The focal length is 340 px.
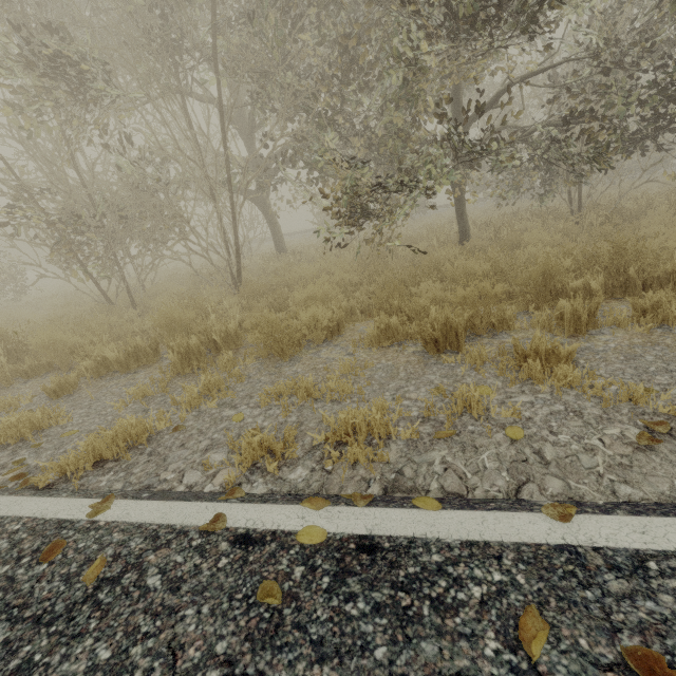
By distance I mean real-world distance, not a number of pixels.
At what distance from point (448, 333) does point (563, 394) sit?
1233 mm

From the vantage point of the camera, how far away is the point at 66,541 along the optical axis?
177 cm

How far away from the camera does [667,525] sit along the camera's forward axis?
1346 millimetres

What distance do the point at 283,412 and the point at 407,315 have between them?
230 centimetres

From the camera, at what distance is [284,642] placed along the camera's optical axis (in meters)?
1.17

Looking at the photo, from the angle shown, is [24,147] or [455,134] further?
[24,147]

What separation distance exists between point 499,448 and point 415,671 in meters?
1.35

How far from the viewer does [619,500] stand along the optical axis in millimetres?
1604

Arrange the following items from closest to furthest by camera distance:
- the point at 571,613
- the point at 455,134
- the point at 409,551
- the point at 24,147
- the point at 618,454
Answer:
the point at 571,613, the point at 409,551, the point at 618,454, the point at 455,134, the point at 24,147

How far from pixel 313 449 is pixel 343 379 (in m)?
0.80

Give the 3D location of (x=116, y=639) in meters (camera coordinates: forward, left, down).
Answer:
(1.27, 0.83, 1.13)

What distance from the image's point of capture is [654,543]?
129 centimetres

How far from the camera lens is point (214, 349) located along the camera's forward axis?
15.6ft

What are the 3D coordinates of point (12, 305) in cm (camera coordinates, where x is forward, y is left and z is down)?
(1306, 1259, -125)

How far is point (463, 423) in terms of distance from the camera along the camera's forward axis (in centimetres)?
240

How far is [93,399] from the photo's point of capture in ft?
13.1

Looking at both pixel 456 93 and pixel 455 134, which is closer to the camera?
pixel 455 134

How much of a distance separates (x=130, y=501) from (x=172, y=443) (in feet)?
2.63

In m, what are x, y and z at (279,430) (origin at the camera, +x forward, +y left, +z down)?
(2.72, 0.47, 0.74)

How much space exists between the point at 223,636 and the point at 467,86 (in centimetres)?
1267

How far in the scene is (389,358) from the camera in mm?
3623

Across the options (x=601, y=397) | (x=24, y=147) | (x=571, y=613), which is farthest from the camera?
(x=24, y=147)

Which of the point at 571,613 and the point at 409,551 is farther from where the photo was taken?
the point at 409,551
